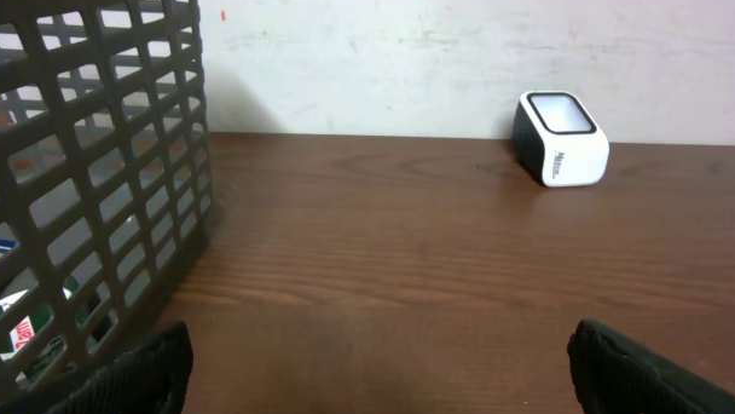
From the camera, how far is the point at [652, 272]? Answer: 35.9 centimeters
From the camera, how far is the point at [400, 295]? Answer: 33.0 centimeters
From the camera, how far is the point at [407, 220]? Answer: 42.1 centimeters
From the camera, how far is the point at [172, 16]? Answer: 26.9 centimeters
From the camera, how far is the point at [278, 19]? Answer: 52.6 centimeters
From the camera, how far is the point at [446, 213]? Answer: 43.4 centimeters
